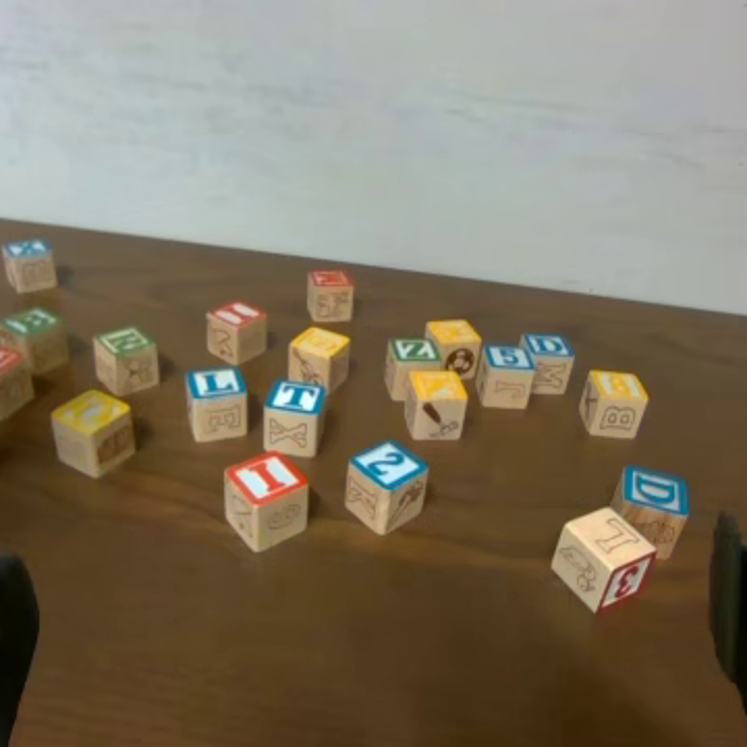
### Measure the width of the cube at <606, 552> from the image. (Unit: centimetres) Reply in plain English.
A grasp on the cube at <606, 552> requires a jaw opening of about 4.4 centimetres.

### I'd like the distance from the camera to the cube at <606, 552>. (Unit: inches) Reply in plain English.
From the lens, the cube at <606, 552> is about 11.7 inches away.

